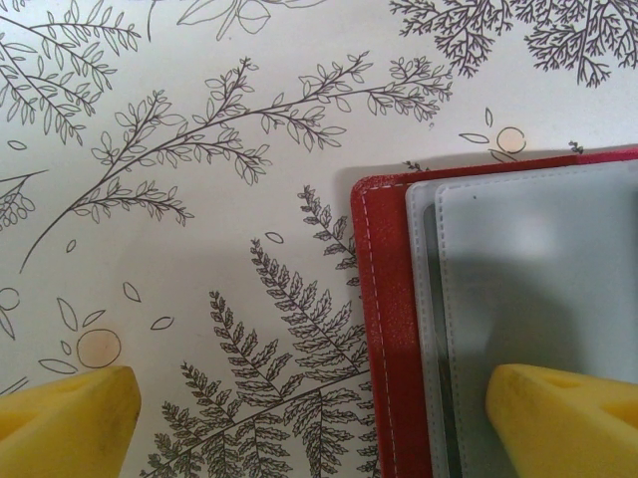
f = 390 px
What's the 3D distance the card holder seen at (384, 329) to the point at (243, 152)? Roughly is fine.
6 cm
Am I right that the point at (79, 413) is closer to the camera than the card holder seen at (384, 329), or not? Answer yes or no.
yes
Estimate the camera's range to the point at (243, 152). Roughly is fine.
11 cm
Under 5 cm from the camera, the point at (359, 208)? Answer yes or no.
no
